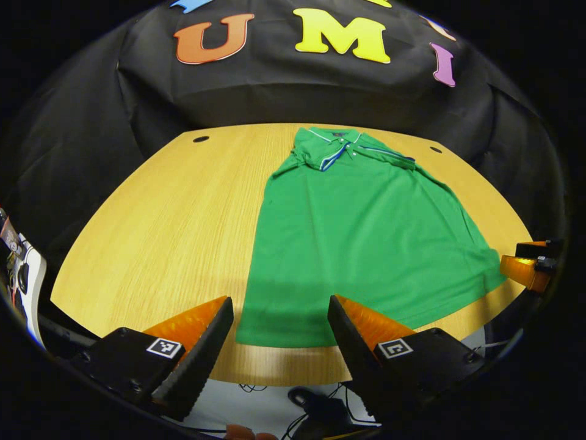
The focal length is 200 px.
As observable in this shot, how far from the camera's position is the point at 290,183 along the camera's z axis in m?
0.303

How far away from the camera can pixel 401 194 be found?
28.3 cm

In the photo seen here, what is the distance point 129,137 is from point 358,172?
0.813m

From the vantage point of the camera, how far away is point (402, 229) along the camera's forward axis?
9.02 inches

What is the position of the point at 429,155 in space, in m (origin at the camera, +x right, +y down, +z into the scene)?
(0.404, -0.216, 0.443)

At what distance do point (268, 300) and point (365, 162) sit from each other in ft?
1.089

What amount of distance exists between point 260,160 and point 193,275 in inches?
11.08

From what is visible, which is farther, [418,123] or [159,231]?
[418,123]

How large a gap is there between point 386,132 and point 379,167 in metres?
0.356

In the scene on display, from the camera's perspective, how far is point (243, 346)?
132mm

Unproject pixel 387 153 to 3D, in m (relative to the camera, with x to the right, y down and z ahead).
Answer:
(0.202, -0.162, 0.360)

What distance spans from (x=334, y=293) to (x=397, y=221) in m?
0.145

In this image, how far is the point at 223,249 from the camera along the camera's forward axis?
212 millimetres

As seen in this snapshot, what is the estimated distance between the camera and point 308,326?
0.148 metres

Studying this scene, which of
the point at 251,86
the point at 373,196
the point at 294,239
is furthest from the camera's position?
the point at 251,86

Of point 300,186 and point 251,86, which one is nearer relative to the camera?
point 300,186

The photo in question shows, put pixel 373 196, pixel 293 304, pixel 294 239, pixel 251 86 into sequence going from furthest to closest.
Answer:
pixel 251 86 > pixel 373 196 > pixel 294 239 > pixel 293 304

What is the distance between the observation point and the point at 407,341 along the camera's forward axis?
65mm

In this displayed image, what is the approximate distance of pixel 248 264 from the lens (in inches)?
7.78

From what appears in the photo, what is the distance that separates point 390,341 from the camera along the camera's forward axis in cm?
6.8

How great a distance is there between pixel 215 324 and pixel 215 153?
1.415 ft

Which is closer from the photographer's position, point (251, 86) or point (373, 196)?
point (373, 196)

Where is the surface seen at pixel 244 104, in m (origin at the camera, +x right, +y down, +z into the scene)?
(-0.161, -0.455, 0.549)
